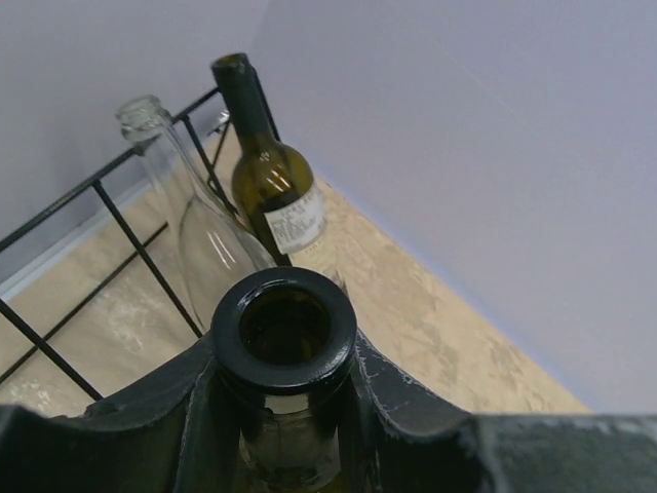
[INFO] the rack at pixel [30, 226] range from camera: 23.5 cm
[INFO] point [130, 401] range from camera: 7.6 cm
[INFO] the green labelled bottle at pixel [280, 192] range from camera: 37.0 cm
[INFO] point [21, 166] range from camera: 35.3 cm
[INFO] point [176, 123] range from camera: 31.5 cm
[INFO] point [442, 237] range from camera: 60.5 cm
